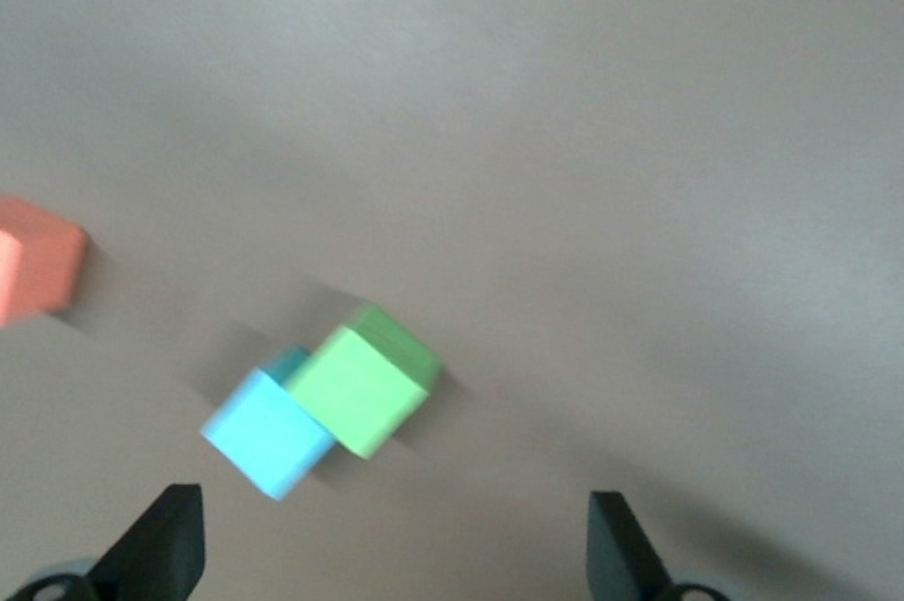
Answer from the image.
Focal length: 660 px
<question>Determine whether the green cube at (370, 375) is narrower than 12 cm.</question>
<answer>yes</answer>
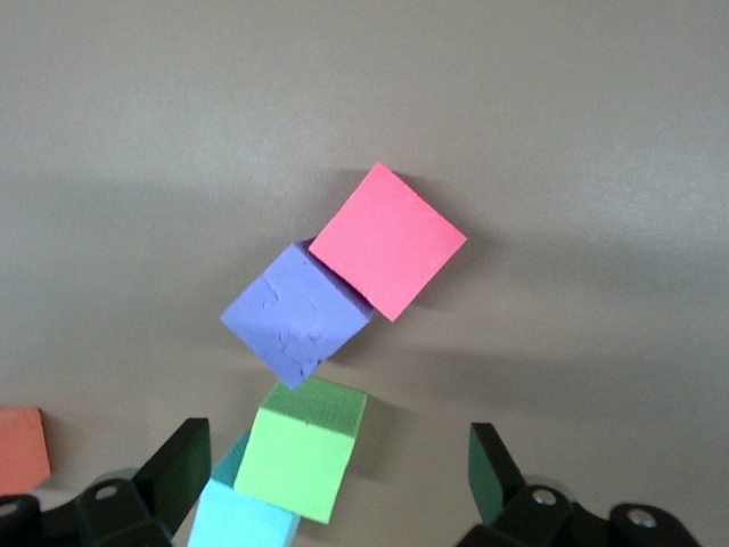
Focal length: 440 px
<question>Determine whether the purple block at (297, 313) is narrower than 10 cm.</question>
<answer>yes</answer>
